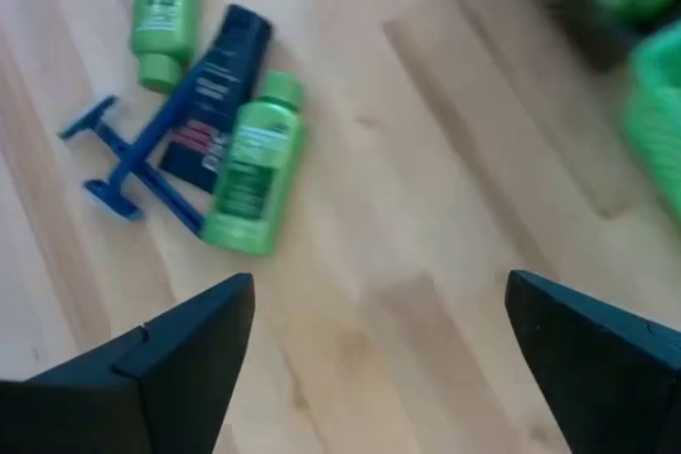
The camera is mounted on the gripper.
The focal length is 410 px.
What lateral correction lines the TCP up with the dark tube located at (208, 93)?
0.093 metres left
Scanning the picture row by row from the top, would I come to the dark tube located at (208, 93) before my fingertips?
yes
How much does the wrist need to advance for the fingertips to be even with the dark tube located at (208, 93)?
0.151 metres
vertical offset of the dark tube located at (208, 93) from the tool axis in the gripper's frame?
0.045 metres up
